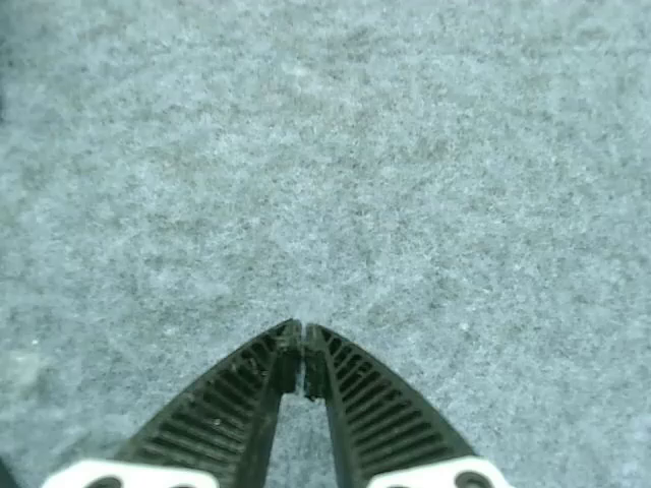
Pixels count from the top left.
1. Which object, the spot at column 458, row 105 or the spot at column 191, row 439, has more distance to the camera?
spot at column 458, row 105
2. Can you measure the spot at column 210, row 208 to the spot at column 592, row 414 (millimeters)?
140
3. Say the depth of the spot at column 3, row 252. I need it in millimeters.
140
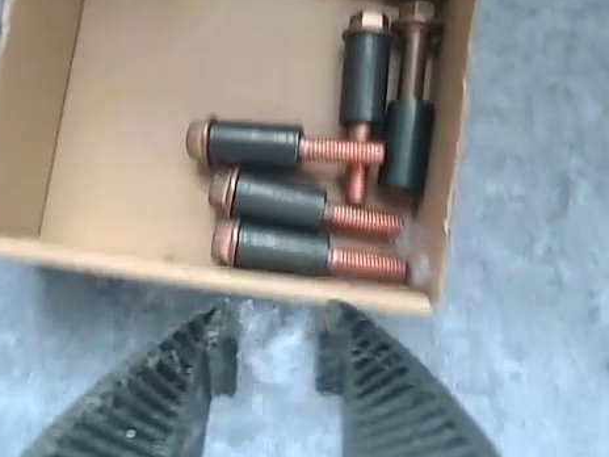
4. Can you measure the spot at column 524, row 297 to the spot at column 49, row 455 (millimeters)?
196
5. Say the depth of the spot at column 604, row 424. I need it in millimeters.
233
